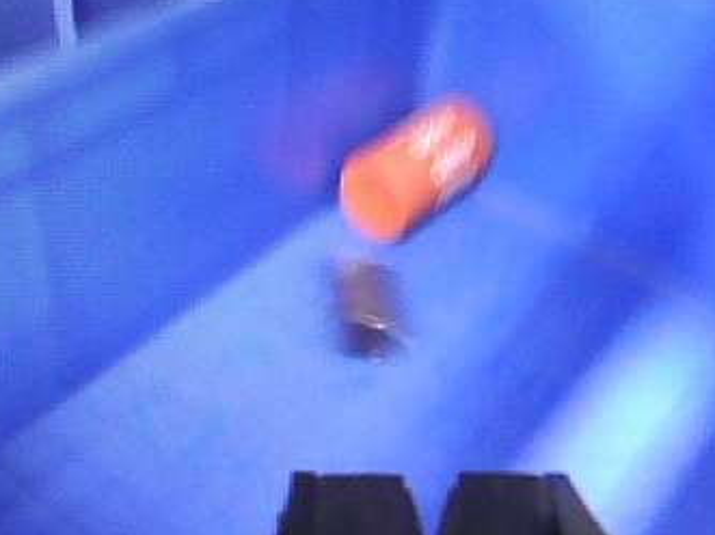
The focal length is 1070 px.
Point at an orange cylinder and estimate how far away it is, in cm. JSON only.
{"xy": [417, 167], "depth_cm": 55.8}
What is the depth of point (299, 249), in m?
0.551
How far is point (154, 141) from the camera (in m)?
0.431
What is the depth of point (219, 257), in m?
0.508
